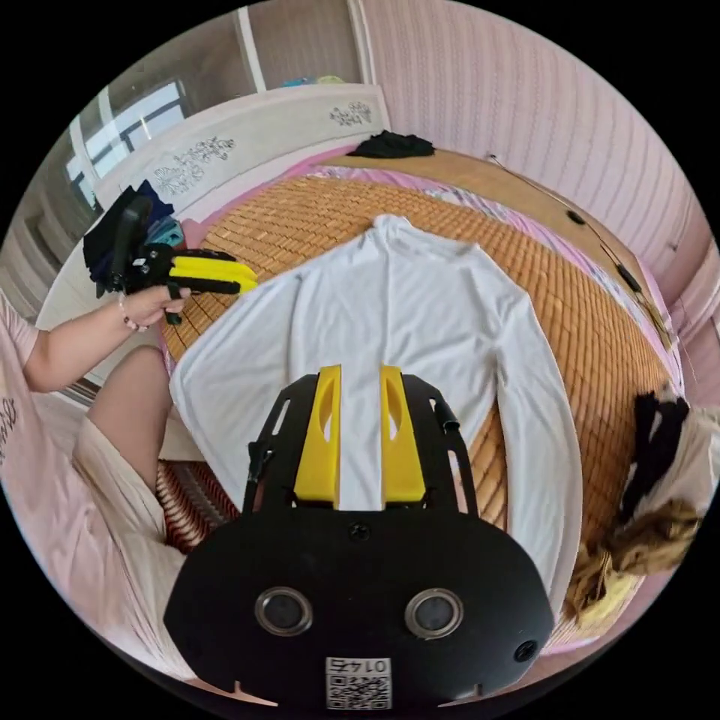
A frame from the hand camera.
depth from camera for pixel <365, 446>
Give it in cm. Looks like 26.6 cm.
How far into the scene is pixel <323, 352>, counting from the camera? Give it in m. It's 0.326 m away.
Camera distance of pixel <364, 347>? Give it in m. That's 0.323 m.
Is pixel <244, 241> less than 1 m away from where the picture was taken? Yes
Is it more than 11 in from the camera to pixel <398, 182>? Yes
